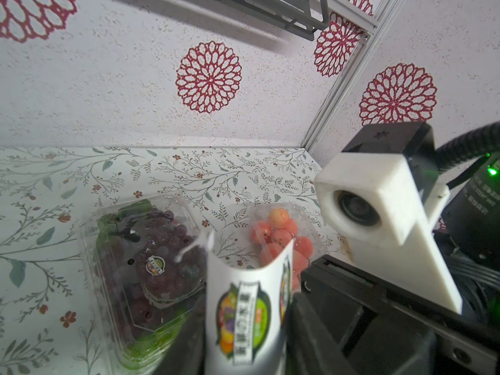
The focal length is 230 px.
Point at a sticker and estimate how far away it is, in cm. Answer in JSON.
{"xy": [243, 308], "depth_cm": 6.5}
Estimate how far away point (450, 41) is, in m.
0.557
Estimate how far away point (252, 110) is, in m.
0.690
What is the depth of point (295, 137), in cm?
86.6
